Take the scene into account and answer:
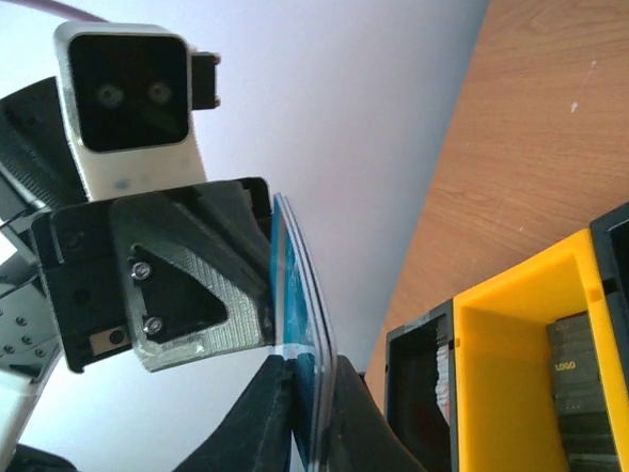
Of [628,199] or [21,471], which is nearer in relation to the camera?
[628,199]

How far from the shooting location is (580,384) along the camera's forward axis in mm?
262

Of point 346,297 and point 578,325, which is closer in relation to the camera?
point 578,325

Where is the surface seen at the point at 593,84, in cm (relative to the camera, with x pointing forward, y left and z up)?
(32.4, -21.7, 11.7)

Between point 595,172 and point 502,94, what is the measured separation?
0.175m

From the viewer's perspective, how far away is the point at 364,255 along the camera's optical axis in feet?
2.229

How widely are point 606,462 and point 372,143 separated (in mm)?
478

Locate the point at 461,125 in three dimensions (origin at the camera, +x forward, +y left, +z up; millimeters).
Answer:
(522, -184, 138)

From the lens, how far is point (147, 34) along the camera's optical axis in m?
0.142

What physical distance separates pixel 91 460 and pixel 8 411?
528 mm

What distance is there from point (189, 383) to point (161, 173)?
1.974 feet

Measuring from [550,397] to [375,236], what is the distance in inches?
16.06

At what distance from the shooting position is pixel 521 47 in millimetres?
429

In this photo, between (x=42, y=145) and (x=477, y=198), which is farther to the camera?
(x=477, y=198)

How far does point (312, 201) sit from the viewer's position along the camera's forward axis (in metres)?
0.642

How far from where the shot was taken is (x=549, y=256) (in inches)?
8.91

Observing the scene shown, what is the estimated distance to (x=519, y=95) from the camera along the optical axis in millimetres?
415

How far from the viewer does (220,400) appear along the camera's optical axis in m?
0.703

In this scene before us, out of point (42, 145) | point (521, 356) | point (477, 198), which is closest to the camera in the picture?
point (42, 145)

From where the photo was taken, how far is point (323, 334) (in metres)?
0.075

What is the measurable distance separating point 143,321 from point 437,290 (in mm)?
401

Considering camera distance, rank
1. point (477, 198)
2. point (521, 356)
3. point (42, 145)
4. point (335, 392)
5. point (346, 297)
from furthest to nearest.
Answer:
1. point (346, 297)
2. point (477, 198)
3. point (521, 356)
4. point (42, 145)
5. point (335, 392)

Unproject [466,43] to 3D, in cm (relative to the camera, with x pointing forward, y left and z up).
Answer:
(59.9, -21.9, 27.8)
